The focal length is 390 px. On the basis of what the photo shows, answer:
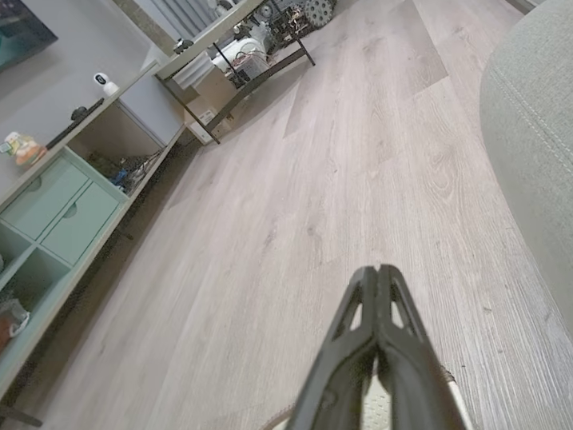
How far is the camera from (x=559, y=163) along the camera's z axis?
0.790 ft

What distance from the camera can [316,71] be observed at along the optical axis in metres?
2.16

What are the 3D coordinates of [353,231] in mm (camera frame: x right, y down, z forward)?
(164, 42, 962)

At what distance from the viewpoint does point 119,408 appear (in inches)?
44.95

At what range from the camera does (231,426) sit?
80.6cm

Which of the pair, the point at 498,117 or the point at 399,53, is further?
the point at 399,53

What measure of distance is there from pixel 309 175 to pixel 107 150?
1.46 meters

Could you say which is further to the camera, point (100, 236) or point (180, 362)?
point (100, 236)

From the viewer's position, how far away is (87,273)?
85.53 inches

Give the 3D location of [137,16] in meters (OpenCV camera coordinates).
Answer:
(-0.908, -1.237, 2.722)

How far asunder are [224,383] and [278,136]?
1.17 metres

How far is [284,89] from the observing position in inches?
91.77

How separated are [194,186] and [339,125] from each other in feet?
3.02

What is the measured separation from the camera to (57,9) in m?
2.57

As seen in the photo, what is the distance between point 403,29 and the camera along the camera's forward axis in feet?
5.82

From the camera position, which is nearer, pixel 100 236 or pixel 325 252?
pixel 325 252

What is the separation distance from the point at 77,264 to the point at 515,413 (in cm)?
162.9
